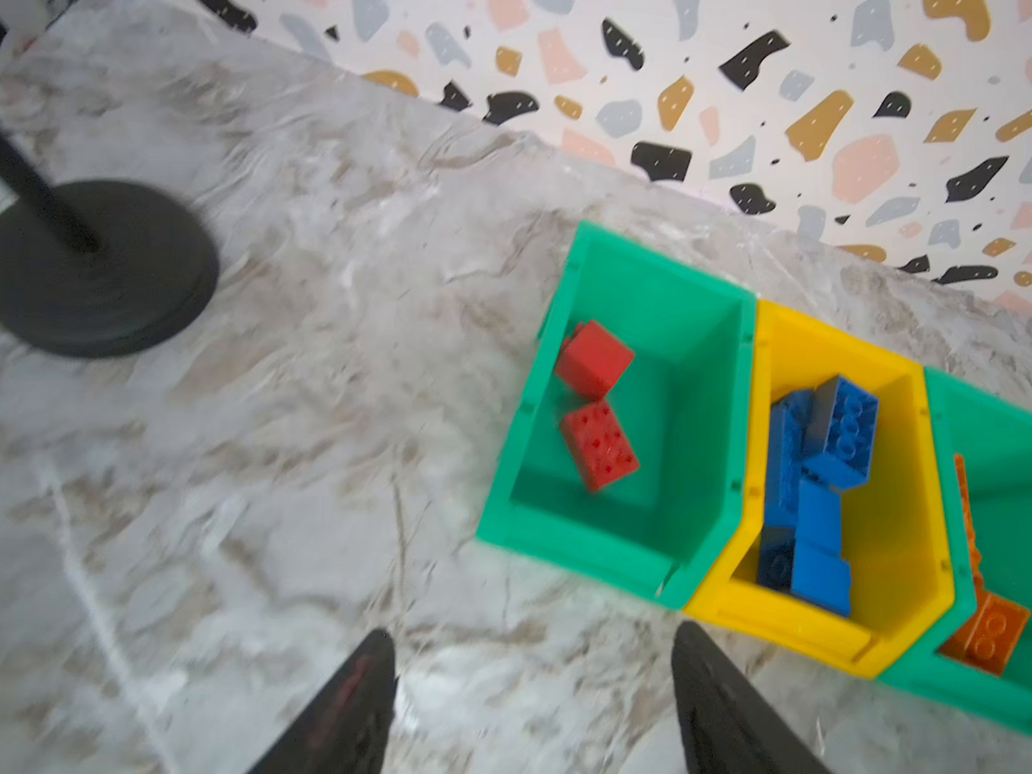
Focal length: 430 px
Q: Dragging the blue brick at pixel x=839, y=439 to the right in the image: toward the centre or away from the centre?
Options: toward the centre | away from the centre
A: away from the centre
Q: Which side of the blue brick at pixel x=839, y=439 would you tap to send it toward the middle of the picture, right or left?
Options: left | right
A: right
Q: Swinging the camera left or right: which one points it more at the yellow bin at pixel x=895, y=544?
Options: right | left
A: right
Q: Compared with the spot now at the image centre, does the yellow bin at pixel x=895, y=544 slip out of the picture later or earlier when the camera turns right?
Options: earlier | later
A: later
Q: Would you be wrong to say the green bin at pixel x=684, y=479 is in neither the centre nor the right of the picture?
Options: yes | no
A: yes
